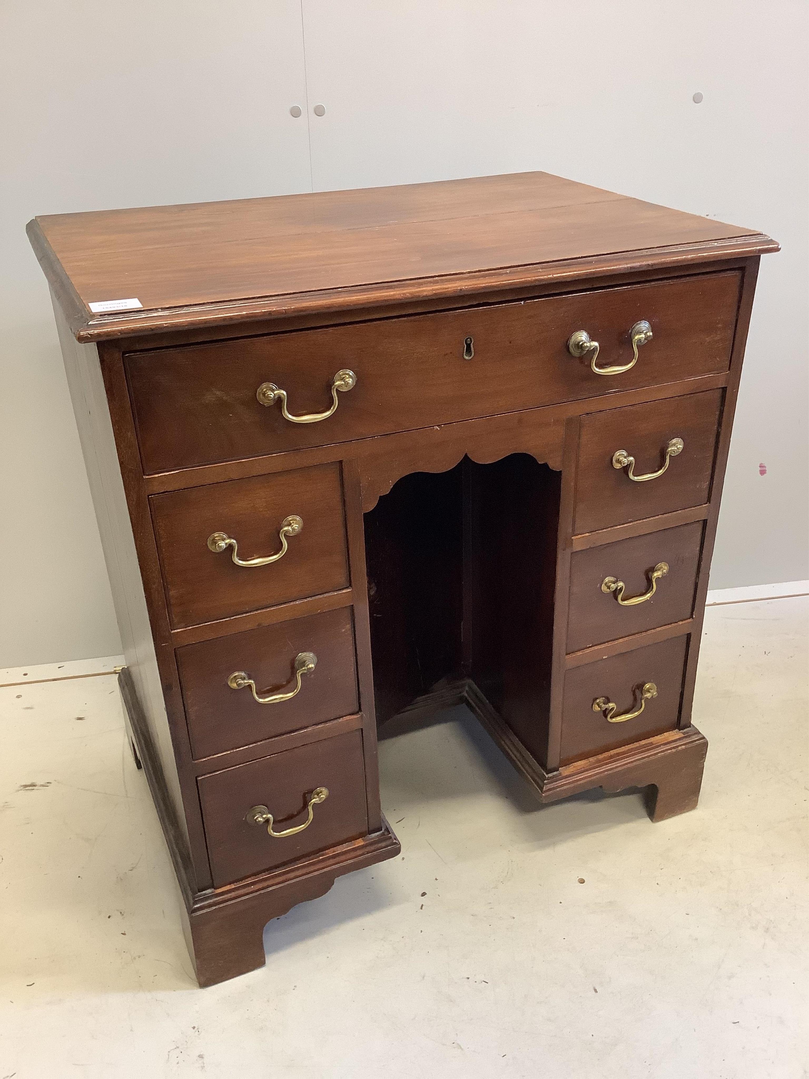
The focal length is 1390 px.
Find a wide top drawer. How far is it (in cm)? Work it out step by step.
Location: (424, 371)
Opposite edges: (135, 414), (735, 319)
Apparent size = sqrt((735 - 135)^2 + (414 - 319)^2) = 607 px
Physical size: about 60.7 cm
Distance = focal length * physical size / apparent size = 1390 * 60.7 / 607 = 139.0 cm
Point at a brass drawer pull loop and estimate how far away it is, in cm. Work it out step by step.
Location: (281, 395)
Opposite edges: (260, 403), (355, 385)
Apparent size = sqrt((355 - 260)^2 + (403 - 385)^2) = 97 px
Physical size: about 9.4 cm
Distance = focal length * physical size / apparent size = 1390 * 9.4 / 97 = 134.7 cm
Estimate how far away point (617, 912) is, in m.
1.67
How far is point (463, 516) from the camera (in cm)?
182.7
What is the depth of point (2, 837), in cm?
180.7
